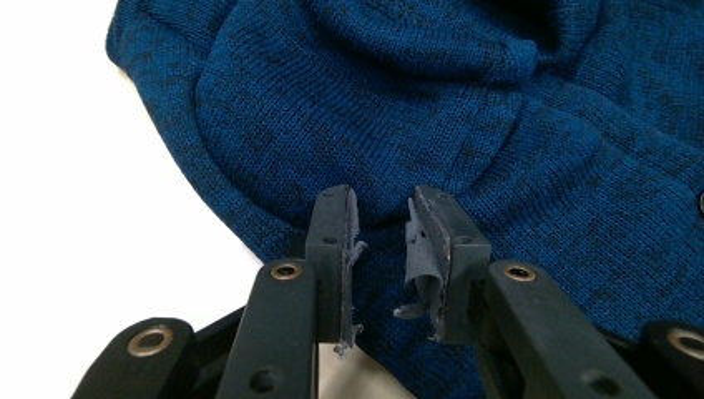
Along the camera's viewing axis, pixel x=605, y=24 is 15.2 cm out.
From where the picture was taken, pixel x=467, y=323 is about 8.1 cm away.
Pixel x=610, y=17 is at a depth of 15.3 cm.
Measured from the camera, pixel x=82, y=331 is 12.0 cm away.
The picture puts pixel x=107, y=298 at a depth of 12.4 cm.
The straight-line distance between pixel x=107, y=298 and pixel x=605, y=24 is 22.3 cm.
